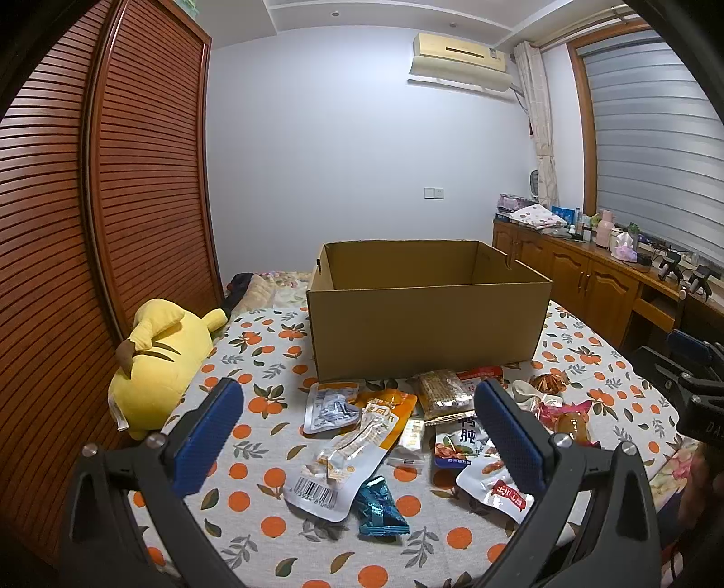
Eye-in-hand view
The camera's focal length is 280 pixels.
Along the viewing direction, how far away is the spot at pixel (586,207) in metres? Approx. 1.5 metres
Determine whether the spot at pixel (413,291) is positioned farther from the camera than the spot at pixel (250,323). No
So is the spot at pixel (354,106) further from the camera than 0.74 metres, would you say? Yes
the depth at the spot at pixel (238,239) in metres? Approx. 2.1 metres
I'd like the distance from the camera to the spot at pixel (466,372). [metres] Approx. 0.3 metres
